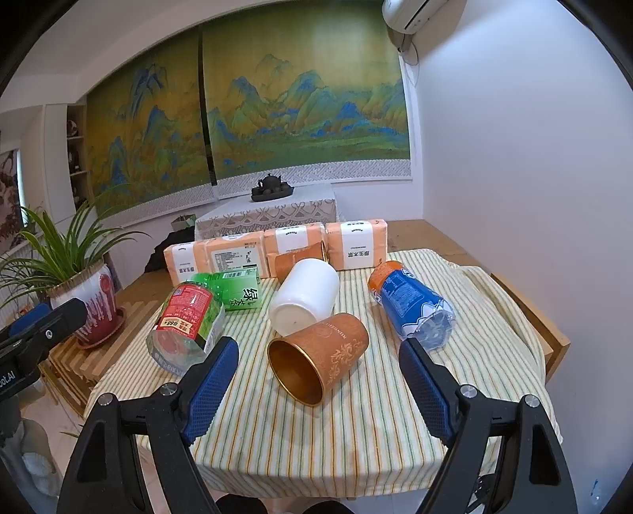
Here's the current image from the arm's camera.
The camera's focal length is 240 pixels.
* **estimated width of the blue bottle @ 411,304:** 6 centimetres
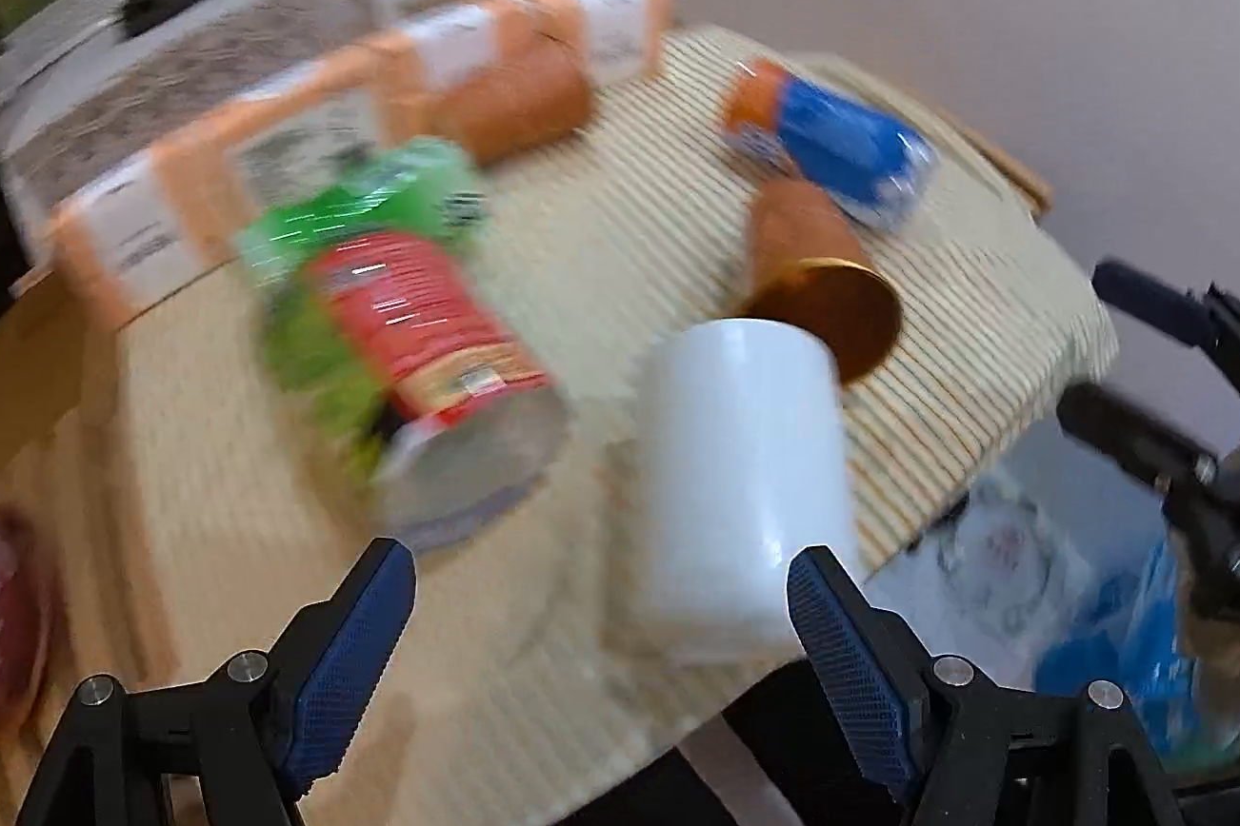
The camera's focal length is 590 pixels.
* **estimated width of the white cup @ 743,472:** 7 centimetres
